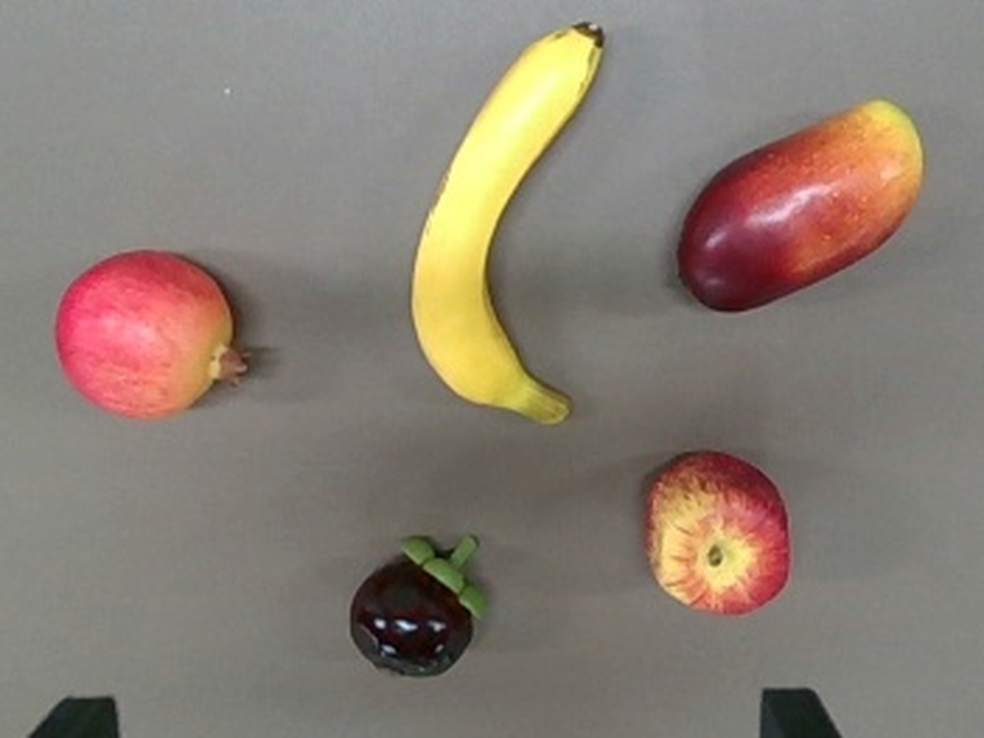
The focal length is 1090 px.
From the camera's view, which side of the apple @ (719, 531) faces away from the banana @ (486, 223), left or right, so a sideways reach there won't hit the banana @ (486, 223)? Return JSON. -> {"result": "right"}
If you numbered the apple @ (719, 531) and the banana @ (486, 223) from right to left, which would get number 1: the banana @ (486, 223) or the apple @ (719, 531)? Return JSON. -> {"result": "the apple"}
